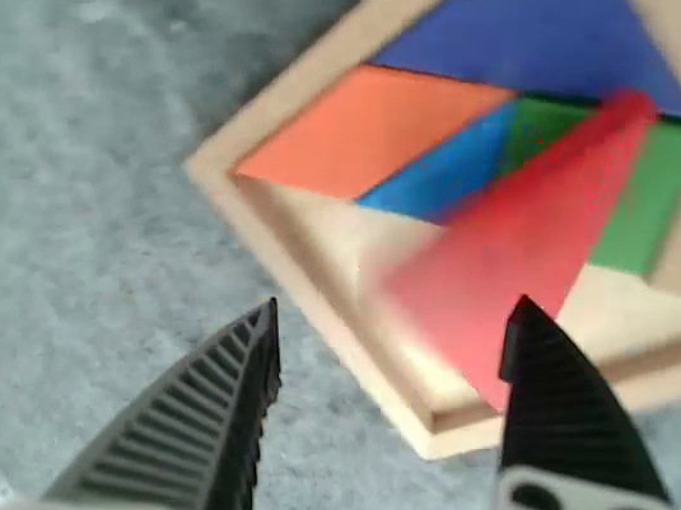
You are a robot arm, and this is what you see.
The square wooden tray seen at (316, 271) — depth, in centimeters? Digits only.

17.6

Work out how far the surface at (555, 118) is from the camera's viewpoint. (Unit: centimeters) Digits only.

12.5

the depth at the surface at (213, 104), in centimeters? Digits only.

16.3

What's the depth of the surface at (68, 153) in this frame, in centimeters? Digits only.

19.3

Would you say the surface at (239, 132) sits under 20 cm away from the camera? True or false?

true

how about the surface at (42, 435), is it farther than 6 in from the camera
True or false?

true

